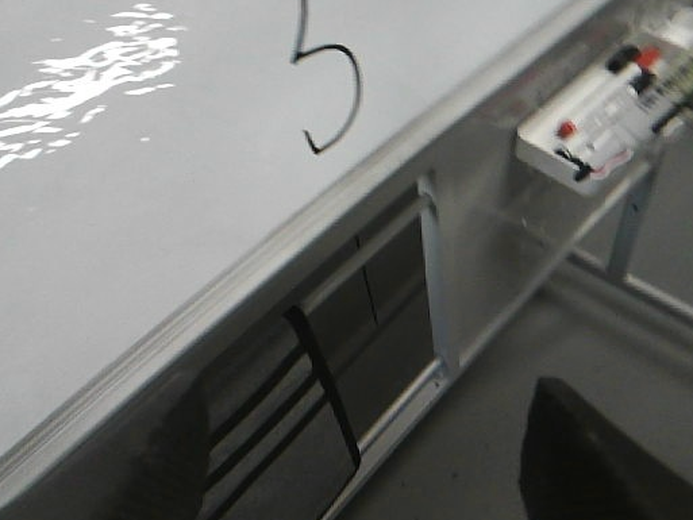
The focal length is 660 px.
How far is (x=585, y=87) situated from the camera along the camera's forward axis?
1.940 ft

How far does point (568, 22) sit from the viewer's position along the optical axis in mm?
431

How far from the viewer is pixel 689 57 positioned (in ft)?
0.71

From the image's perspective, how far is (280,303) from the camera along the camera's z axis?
1.389ft

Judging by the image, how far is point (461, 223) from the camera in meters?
0.56

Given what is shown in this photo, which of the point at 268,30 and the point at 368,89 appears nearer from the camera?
the point at 268,30

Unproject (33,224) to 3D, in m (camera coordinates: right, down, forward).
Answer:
(-0.132, -0.015, 0.288)

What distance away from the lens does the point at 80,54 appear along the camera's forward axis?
0.29 metres

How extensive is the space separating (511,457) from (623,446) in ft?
3.44

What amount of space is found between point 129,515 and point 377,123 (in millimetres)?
309

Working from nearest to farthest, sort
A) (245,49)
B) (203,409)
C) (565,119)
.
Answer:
(203,409) → (245,49) → (565,119)

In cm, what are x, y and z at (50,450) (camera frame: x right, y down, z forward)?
(-12.8, 8.2, 29.9)

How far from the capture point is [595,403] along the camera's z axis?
3.640ft

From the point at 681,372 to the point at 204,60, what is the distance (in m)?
1.06

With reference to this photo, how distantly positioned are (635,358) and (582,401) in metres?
1.15

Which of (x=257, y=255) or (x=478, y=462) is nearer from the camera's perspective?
(x=257, y=255)

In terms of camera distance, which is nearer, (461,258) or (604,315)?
(461,258)

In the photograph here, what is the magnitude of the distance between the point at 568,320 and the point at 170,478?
47.36 inches

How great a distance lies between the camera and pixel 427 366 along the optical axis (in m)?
0.70

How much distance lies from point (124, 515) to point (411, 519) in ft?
3.39

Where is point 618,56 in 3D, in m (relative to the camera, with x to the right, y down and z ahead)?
(0.253, -0.190, 0.610)

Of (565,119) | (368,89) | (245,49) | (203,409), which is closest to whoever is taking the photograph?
(203,409)

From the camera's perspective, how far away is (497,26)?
40.5 cm
